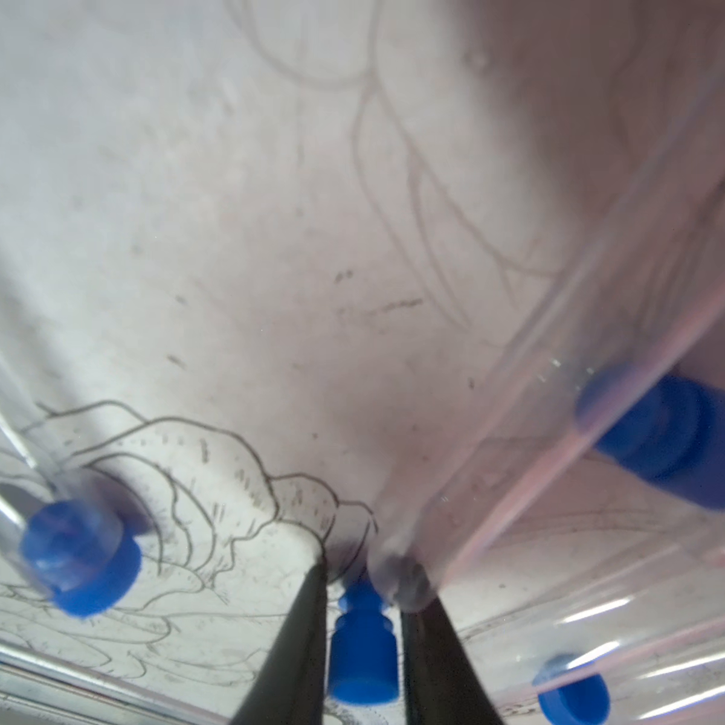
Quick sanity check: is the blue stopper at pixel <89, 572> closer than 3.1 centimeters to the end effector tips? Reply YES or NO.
NO

